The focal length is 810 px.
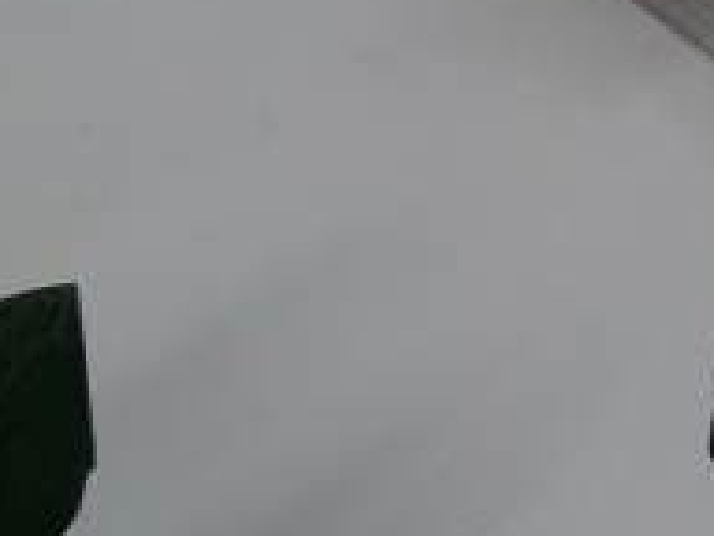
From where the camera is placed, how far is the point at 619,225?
0.991 feet

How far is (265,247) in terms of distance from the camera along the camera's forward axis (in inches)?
10.67

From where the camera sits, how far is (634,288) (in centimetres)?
28.6

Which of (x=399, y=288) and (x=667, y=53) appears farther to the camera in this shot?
(x=667, y=53)

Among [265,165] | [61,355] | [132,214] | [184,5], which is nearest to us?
[61,355]

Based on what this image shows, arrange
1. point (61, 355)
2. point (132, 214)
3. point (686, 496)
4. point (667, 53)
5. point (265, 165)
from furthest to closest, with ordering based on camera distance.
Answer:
point (667, 53), point (265, 165), point (132, 214), point (686, 496), point (61, 355)

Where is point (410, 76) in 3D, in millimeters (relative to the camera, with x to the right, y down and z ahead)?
(21, -76, 330)

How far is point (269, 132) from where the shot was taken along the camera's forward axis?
0.986 feet

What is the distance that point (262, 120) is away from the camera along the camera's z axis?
30.3cm

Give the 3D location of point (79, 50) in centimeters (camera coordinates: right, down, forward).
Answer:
(-10.4, -8.1, 30.9)

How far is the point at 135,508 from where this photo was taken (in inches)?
8.48

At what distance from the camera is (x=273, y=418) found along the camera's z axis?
0.776ft

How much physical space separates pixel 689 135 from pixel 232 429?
22.5 cm

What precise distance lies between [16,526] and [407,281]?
0.202 metres

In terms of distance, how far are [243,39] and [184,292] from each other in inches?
4.73

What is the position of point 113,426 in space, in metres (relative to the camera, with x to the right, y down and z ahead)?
(-0.070, 0.045, 0.228)

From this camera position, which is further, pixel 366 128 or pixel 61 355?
pixel 366 128

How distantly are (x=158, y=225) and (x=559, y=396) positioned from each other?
143 millimetres

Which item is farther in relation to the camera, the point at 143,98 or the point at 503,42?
the point at 503,42

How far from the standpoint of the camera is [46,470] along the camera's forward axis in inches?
3.38

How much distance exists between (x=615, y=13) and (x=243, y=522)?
284 millimetres

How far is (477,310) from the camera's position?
0.886ft

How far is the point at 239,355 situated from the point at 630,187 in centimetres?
16.7
